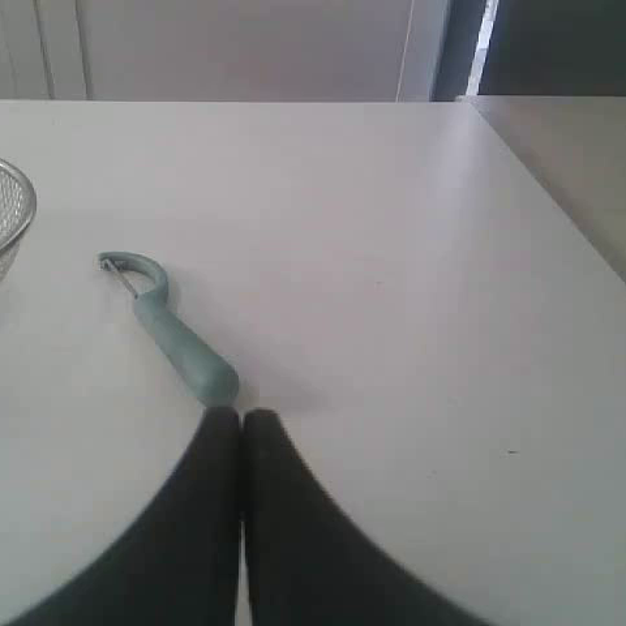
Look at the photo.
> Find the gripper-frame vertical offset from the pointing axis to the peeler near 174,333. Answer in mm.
Down: 82 mm
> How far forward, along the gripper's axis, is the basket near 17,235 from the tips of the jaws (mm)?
236 mm
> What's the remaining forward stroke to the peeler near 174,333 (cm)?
23.2 cm
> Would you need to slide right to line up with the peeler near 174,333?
No
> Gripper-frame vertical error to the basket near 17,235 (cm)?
Down: 2.5 cm
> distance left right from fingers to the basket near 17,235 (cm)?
Left: 11.6 cm
